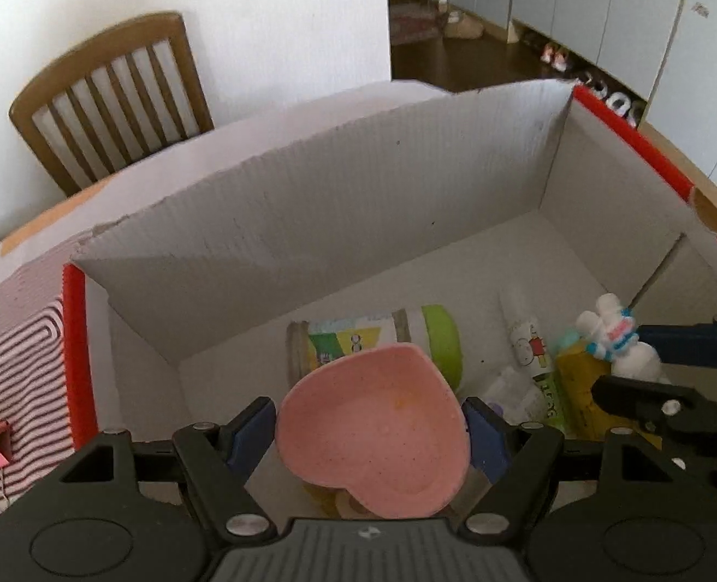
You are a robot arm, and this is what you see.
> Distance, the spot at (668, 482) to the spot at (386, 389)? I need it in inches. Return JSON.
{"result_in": 4.3}
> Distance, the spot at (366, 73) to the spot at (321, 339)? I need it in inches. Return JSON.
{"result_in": 44.1}
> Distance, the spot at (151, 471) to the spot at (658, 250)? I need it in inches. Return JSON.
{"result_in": 9.6}
